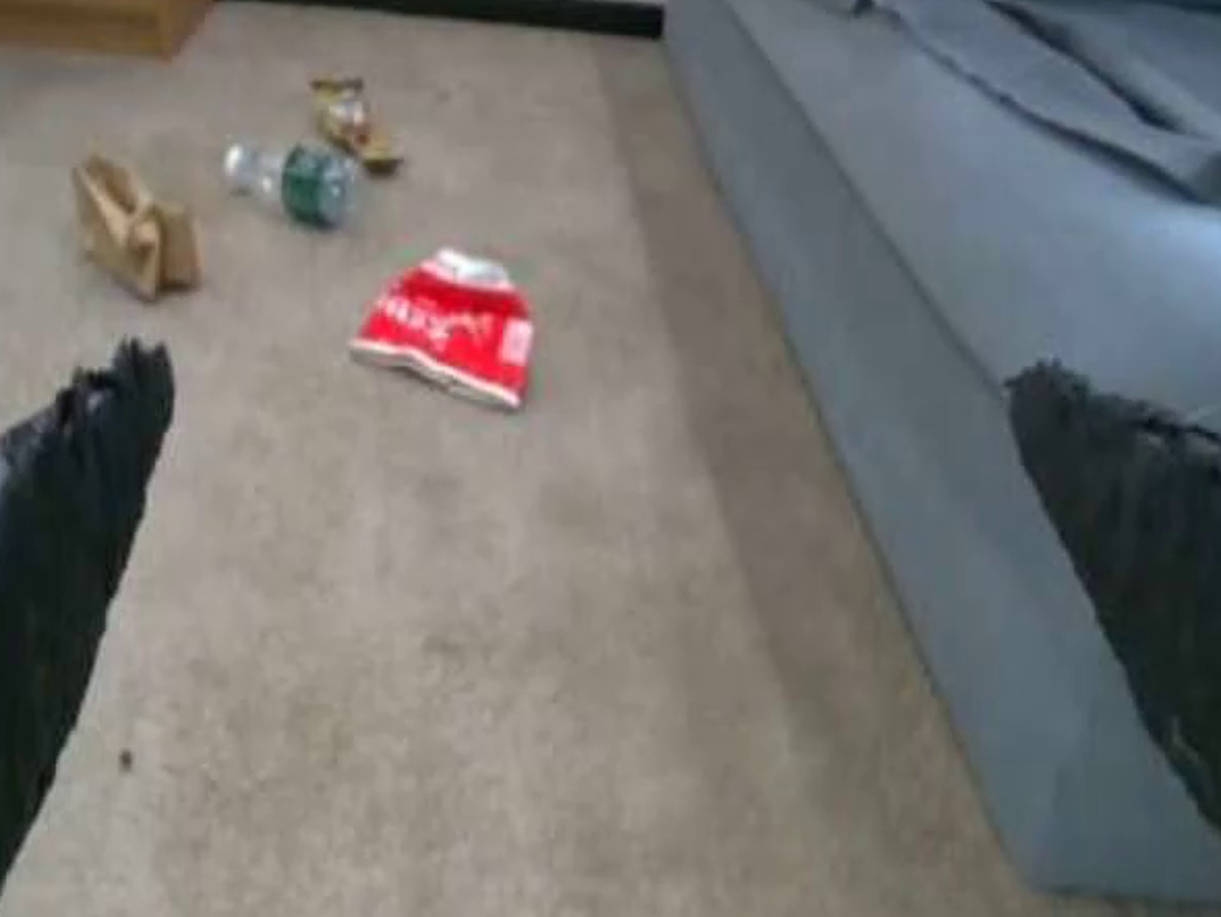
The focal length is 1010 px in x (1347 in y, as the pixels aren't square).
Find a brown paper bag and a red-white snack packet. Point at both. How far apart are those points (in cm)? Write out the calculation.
Brown paper bag: at (141, 234), depth ~ 96.6 cm
Red-white snack packet: at (452, 323), depth ~ 94.0 cm
Gap in the image plane ~ 30.7 cm
Depth gap = 96.6 - 94.0 = 2.6 cm
Total distance = sqrt(gap in the image plane**2 + depth gap**2) = sqrt(30.7**2 + 2.6**2) = 30.8 cm
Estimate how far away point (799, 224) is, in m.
0.984
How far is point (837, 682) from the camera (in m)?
0.691
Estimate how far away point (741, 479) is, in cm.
85.8
